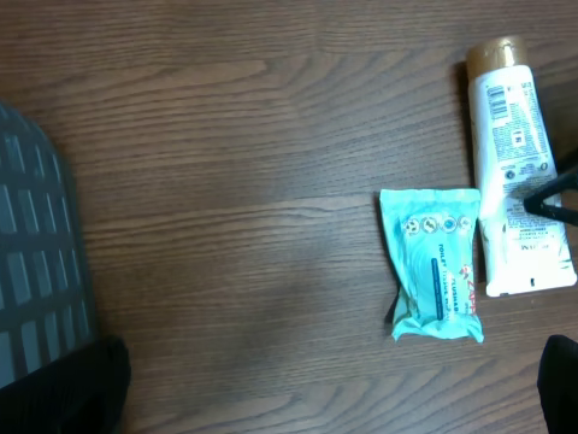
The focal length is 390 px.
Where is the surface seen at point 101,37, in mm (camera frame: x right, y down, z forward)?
(-153, -147, 337)

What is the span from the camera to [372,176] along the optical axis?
1.105 feet

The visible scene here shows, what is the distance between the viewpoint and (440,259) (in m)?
0.308

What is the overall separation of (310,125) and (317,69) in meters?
0.050

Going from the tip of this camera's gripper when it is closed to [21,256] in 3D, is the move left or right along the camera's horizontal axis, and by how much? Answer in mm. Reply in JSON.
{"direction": "left", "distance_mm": 156}

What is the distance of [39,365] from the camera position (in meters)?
0.225

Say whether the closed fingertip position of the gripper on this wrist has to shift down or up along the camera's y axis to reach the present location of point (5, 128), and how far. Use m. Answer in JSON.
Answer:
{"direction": "up", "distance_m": 0.085}

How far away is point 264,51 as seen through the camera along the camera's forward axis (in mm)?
339

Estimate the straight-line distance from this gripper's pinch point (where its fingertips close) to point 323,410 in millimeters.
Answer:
272

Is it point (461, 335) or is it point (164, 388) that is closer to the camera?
point (461, 335)

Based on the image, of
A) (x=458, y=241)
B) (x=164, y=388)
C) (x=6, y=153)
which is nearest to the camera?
(x=6, y=153)

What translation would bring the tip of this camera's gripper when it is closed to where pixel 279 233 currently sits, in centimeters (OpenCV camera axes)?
(-1.6, -2.0, 24.0)

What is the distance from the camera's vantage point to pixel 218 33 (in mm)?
339

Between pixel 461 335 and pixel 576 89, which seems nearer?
pixel 461 335

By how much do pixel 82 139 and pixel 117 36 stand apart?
90mm

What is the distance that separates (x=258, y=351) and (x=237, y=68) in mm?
240

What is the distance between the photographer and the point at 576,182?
25.3cm

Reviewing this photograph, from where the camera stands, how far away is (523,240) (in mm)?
302

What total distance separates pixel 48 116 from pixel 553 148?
440 millimetres

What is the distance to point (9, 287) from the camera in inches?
8.34

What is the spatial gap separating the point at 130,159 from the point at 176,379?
18.4 cm

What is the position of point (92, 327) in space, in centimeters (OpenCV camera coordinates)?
(-14.9, 8.4, 31.3)

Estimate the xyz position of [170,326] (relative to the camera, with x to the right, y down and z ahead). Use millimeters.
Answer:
(-96, 90, 332)

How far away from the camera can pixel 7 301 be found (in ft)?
0.683

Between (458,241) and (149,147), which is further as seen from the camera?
(149,147)

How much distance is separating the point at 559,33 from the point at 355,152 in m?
0.230

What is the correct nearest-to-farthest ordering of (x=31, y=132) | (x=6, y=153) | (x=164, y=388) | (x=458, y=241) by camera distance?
(x=6, y=153), (x=31, y=132), (x=458, y=241), (x=164, y=388)
